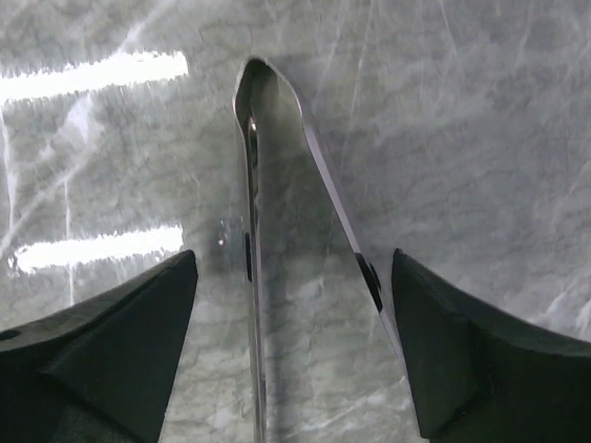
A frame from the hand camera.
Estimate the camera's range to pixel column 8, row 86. Depth: 13.8 centimetres.
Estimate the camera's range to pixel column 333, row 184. Depth: 15.3 centimetres.
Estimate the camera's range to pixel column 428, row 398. Depth: 10.2 centimetres.
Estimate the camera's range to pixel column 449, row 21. Depth: 13.3 centimetres.
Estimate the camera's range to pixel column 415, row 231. Depth: 16.1 centimetres.
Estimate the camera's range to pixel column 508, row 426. Depth: 6.4 centimetres.
